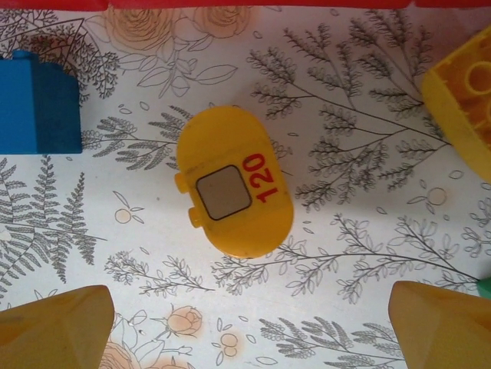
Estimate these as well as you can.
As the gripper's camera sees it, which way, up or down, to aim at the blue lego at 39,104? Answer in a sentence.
To line up on the blue lego at 39,104, the camera view shows the gripper should go up.
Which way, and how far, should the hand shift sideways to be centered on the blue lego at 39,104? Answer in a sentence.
Centering the tool tip on the blue lego at 39,104 calls for a sideways translation of 3.5 inches left.
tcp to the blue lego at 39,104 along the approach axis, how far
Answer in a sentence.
Along where the gripper points, the separation between its tips and the blue lego at 39,104 is 2.3 inches.
